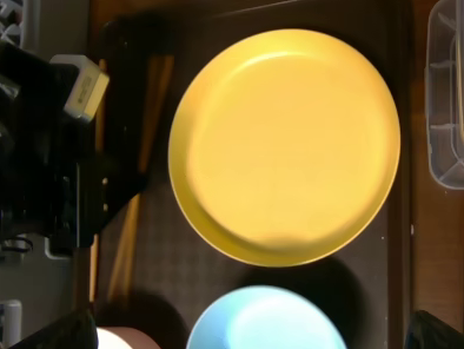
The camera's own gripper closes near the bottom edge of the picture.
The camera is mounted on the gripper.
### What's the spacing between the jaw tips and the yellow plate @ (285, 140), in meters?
approximately 0.23 m

